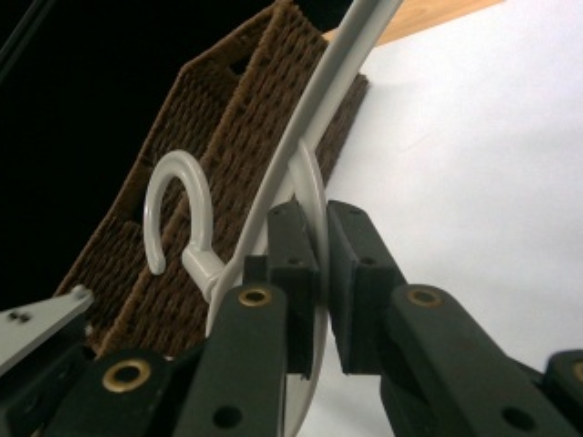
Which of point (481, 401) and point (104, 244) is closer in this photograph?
point (481, 401)

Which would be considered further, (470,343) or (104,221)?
(104,221)

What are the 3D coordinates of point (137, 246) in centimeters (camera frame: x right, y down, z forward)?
(-20.8, 3.8, 52.7)

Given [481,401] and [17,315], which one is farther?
[17,315]

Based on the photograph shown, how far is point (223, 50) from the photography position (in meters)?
0.46

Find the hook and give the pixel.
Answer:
(201,208)

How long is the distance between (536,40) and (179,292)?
32.3cm

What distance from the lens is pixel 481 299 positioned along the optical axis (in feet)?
0.76

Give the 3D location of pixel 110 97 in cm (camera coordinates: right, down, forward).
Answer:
(-35.8, -23.9, 76.5)

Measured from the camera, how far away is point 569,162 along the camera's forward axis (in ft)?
0.75

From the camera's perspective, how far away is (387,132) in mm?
355

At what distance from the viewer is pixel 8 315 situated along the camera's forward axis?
170 mm

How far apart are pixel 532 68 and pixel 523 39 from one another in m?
0.03

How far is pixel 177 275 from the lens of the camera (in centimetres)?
31.4

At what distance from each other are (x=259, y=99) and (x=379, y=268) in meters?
0.29

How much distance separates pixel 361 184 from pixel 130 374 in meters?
0.31

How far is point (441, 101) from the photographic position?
0.33 meters

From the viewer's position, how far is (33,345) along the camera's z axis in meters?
0.16
